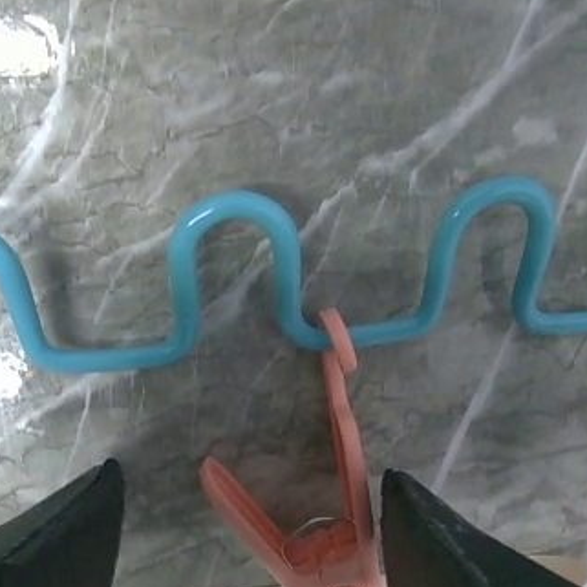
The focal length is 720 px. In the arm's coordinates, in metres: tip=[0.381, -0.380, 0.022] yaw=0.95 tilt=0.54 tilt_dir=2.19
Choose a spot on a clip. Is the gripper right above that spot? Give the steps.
Clip: pixel (328, 560)
Spot straight below the gripper: (245, 466)
Gap right in the image ≈ 0.016 m
Gap up in the image ≈ -0.017 m
Image right, in the arm's axes = (cos(yaw), sin(yaw)) = (cos(0.95), sin(0.95)) = (0.582, 0.813)
Image up, in the arm's axes = (-sin(yaw), cos(yaw)) = (-0.813, 0.582)
Move = gap right × image right + gap up × image up = 0.016 × (0.582, 0.813) + (-0.017) × (-0.813, 0.582) = (0.023, 0.003) m
Goal = tip + move = (0.381, -0.380) + (0.023, 0.003) = (0.404, -0.377) m
Distance to move = √(0.023² + 0.003²) = 0.023 m
Lined up (within 0.02 m)? 0.023 ≥ 0.02, so no
